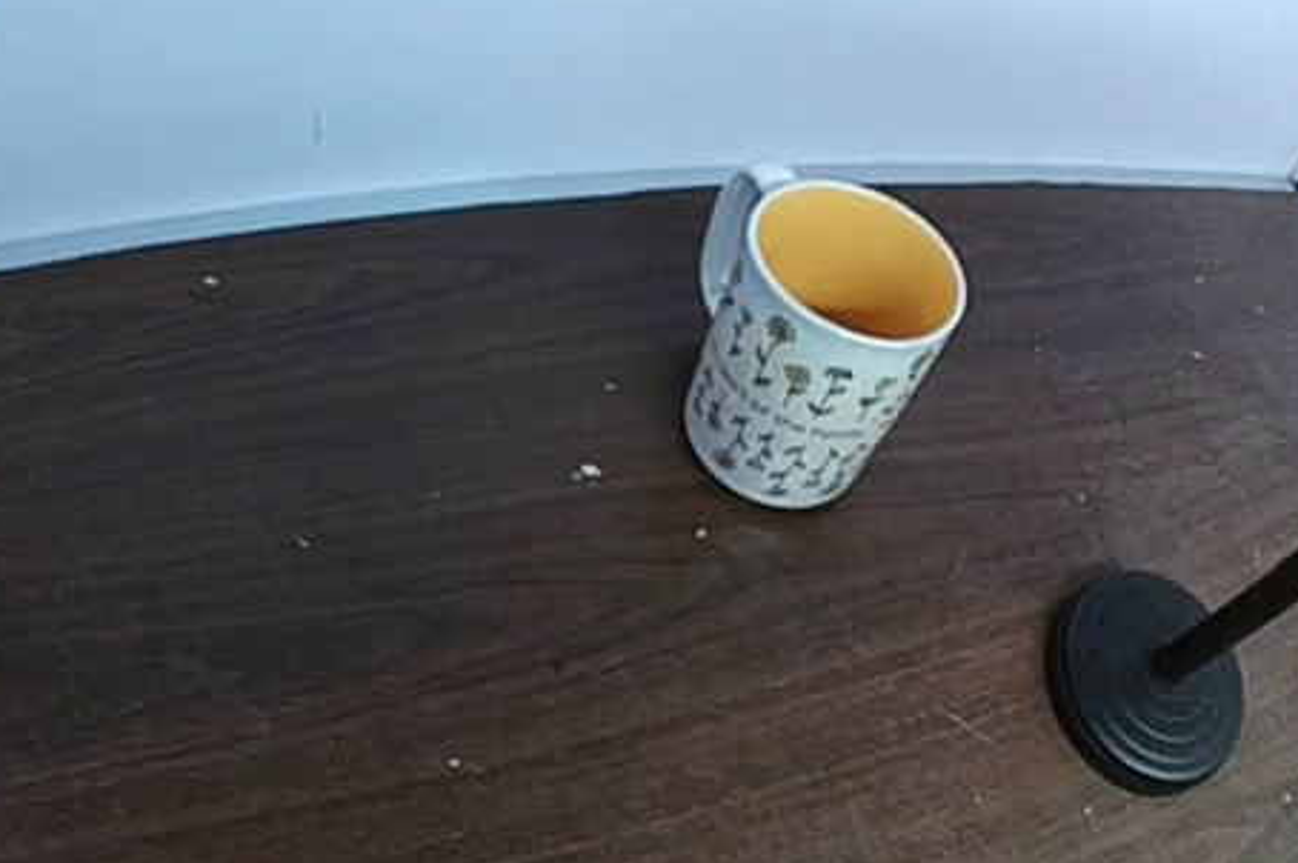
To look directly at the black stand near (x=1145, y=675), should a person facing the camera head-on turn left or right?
left
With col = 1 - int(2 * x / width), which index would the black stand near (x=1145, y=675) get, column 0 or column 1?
column 0
